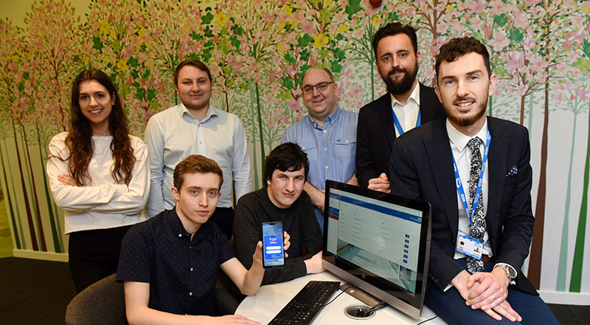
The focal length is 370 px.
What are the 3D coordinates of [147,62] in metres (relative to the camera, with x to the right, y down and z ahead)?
(-1.55, -1.05, 3.86)

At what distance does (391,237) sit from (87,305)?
1229 millimetres

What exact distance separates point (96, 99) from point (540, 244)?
3646 mm

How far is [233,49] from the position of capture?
3.59 metres

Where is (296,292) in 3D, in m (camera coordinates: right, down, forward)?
(0.00, 0.59, 1.65)

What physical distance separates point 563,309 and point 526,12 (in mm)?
2451

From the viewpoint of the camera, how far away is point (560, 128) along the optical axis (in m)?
3.00

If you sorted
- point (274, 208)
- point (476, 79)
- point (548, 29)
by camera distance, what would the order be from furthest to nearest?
point (548, 29) > point (274, 208) > point (476, 79)

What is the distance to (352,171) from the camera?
2654 millimetres

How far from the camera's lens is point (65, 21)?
4.07 meters

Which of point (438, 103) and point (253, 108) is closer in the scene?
point (438, 103)

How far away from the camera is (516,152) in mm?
1662

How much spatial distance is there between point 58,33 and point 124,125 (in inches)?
99.4

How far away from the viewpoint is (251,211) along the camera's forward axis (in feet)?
6.72

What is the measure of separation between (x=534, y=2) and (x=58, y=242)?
18.4ft

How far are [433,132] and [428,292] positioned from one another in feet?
2.34

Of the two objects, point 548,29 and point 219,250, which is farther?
point 548,29

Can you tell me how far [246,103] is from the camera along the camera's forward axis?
364 centimetres

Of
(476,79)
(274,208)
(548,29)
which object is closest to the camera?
(476,79)

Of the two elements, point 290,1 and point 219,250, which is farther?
point 290,1

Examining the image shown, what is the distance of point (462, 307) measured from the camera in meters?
1.38

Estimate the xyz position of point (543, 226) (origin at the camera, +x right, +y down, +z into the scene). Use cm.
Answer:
(212, 54, 313)

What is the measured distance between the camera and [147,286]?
5.22 ft
